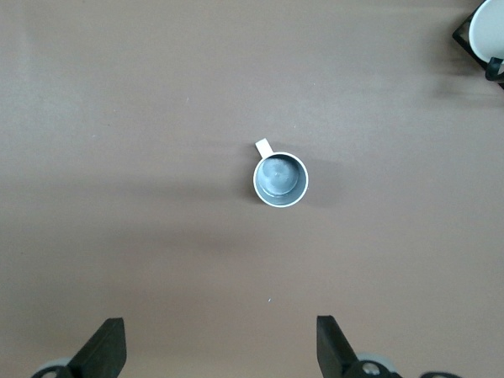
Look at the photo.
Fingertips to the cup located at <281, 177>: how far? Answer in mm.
roughly 438 mm
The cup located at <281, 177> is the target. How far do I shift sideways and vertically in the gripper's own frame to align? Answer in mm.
82 mm right, 57 mm up
